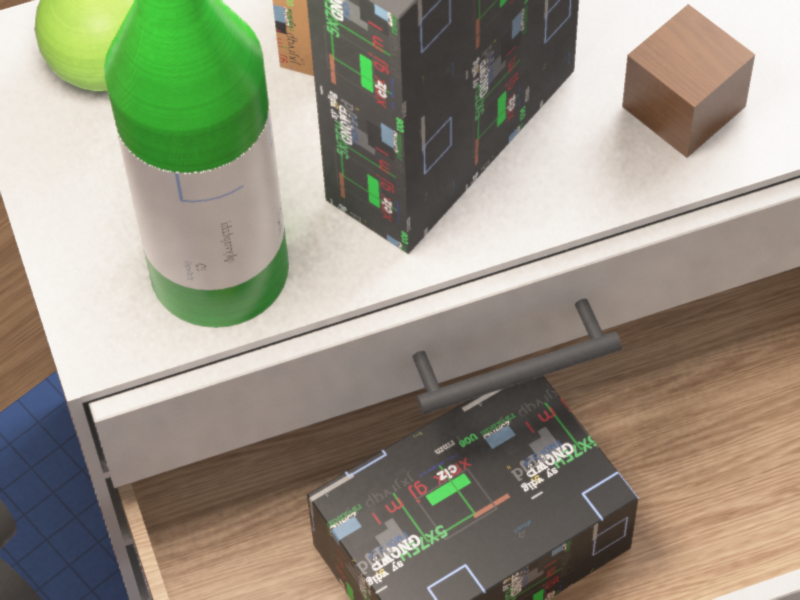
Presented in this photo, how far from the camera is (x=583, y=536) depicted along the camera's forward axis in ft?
4.295

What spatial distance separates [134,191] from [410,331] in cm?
18.7

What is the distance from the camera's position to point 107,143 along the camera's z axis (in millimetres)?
1310

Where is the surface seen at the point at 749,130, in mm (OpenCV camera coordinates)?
(196, -95, 1304)

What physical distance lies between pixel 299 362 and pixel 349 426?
0.564 ft

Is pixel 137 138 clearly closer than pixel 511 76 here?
Yes

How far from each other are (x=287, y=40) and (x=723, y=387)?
0.349 m

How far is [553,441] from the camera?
1.332m

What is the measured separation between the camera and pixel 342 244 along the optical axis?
127.3 centimetres

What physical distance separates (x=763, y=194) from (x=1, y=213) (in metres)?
1.689

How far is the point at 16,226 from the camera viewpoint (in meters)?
1.283

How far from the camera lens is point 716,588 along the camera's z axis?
4.460 feet

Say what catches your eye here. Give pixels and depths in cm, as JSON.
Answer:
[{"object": "cube", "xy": [687, 80], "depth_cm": 126.2}]

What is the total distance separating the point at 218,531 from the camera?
138.5cm

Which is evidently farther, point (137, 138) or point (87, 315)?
point (87, 315)

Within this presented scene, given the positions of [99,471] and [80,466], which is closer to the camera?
[99,471]

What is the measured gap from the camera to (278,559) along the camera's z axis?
4.512 ft

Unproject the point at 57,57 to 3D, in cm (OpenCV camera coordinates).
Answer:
(-18.9, -13.4, 128.8)
